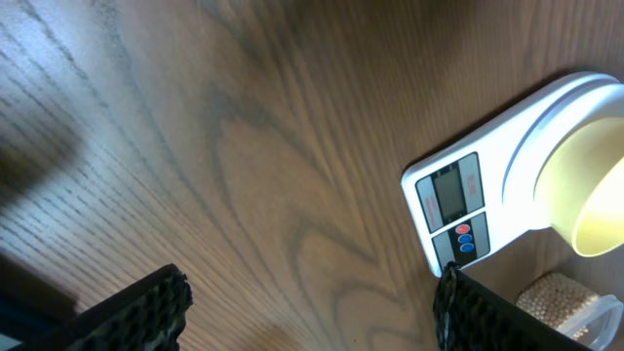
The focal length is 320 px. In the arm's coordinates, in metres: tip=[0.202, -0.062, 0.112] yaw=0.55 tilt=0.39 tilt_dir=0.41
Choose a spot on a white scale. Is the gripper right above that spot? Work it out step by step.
White scale: pixel (469, 185)
Where the gripper would land: (237, 139)
Offset right in the picture ≈ 0.179 m
Offset up in the picture ≈ -0.057 m
Picture right, in the arm's axes = (cos(yaw), sin(yaw)) = (cos(0.55), sin(0.55)) = (0.853, 0.523)
Picture up, in the arm's axes = (-sin(yaw), cos(yaw)) = (-0.523, 0.853)
Move = offset right × picture right + offset up × picture up = 0.179 × (0.853, 0.523) + (-0.057) × (-0.523, 0.853) = (0.182, 0.045) m
New position = tip + move = (0.202, -0.062) + (0.182, 0.045) = (0.384, -0.017) m
Length of the move = √(0.182² + 0.045²) = 0.187 m
Lined up (within 0.02 m)? 0.187 ≥ 0.02, so no
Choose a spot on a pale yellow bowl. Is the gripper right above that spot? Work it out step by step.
Pale yellow bowl: pixel (579, 189)
Where the gripper would land: (237, 139)
Offset right in the picture ≈ 0.222 m
Offset up in the picture ≈ -0.039 m
Picture right, in the arm's axes = (cos(yaw), sin(yaw)) = (cos(0.55), sin(0.55)) = (0.853, 0.523)
Picture up, in the arm's axes = (-sin(yaw), cos(yaw)) = (-0.523, 0.853)
Move = offset right × picture right + offset up × picture up = 0.222 × (0.853, 0.523) + (-0.039) × (-0.523, 0.853) = (0.210, 0.083) m
New position = tip + move = (0.202, -0.062) + (0.210, 0.083) = (0.412, 0.021) m
Length of the move = √(0.210² + 0.083²) = 0.226 m
Lined up (within 0.02 m)? 0.226 ≥ 0.02, so no
